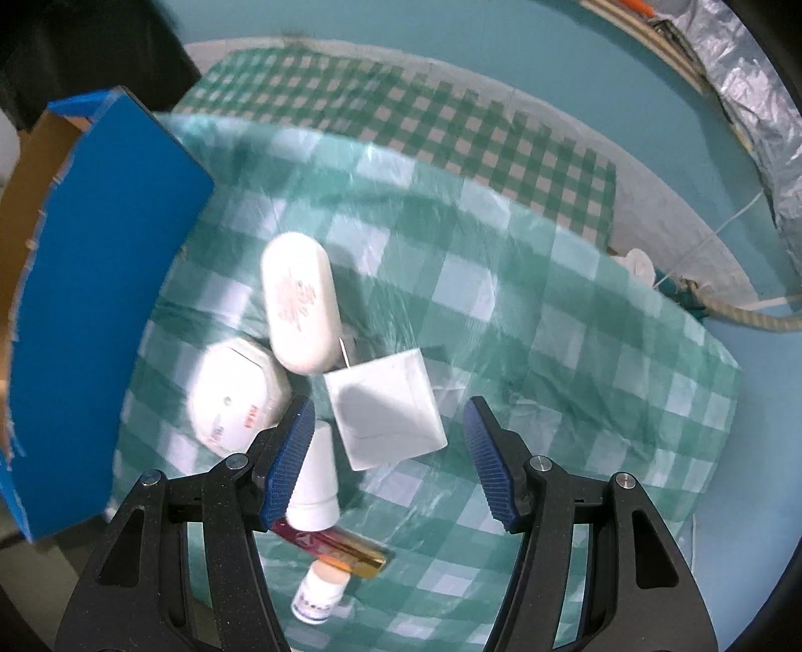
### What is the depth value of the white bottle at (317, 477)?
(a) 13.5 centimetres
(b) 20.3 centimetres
(a) 13.5 centimetres

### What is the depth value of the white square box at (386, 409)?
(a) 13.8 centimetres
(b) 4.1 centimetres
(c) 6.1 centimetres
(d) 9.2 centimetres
(a) 13.8 centimetres

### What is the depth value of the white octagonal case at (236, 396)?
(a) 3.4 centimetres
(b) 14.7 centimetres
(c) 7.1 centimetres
(b) 14.7 centimetres

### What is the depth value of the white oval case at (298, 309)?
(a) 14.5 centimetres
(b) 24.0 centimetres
(a) 14.5 centimetres

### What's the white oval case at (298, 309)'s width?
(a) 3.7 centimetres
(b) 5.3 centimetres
(a) 3.7 centimetres

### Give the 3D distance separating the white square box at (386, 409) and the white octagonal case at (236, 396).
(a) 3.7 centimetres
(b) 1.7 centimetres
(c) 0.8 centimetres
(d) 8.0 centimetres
(d) 8.0 centimetres

